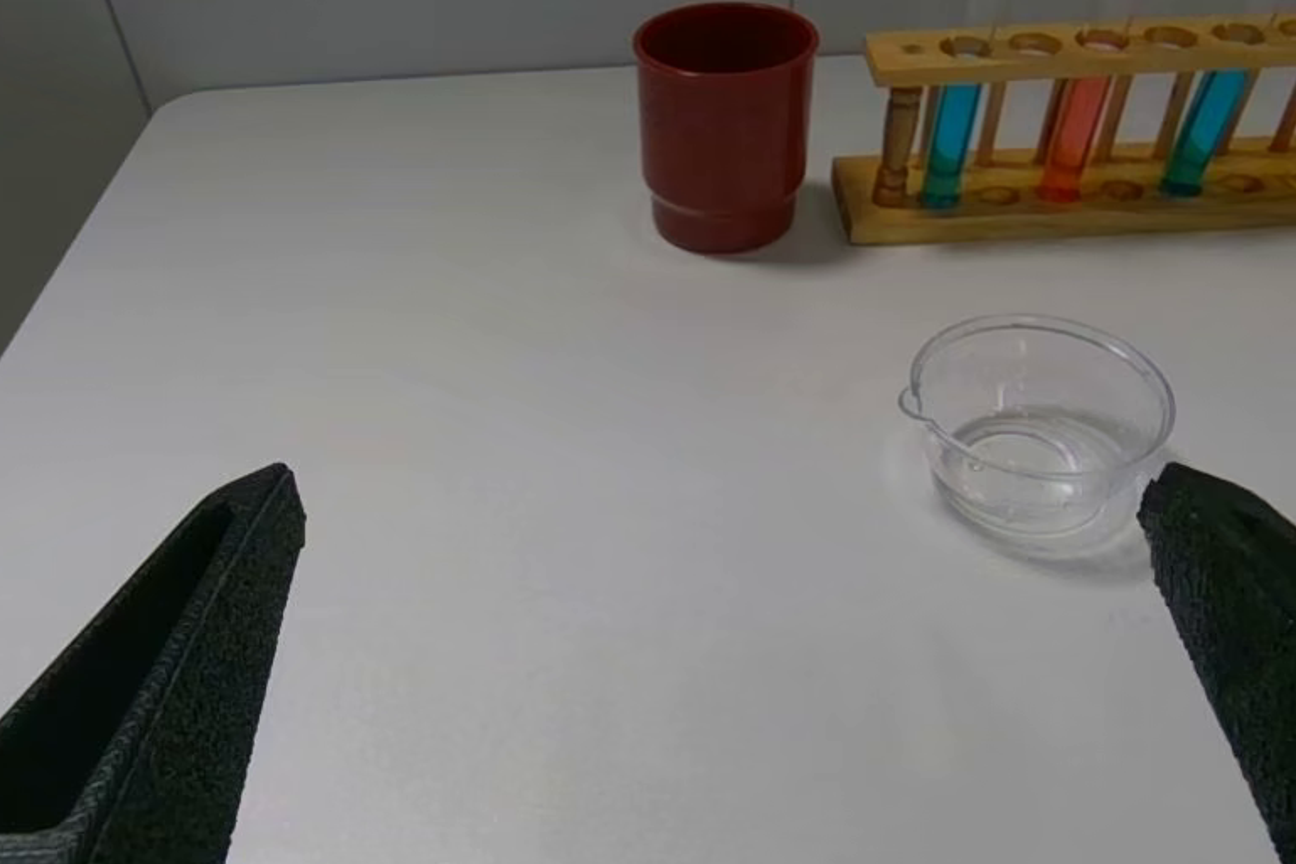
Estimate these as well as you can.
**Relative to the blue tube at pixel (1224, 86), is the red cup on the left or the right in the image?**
Left

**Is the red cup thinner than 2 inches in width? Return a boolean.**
False

